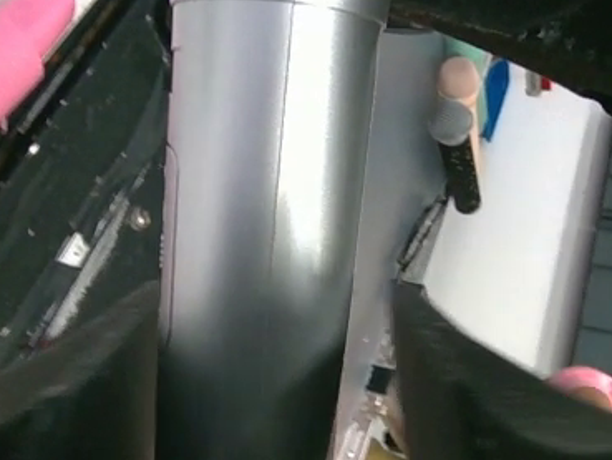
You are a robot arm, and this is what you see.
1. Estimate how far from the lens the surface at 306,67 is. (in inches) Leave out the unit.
4
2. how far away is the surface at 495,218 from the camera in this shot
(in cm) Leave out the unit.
251
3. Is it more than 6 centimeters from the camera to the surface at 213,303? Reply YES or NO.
YES
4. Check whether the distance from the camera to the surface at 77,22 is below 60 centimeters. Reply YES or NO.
YES
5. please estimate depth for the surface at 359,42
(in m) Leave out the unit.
0.10
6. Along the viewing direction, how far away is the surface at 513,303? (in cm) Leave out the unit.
231
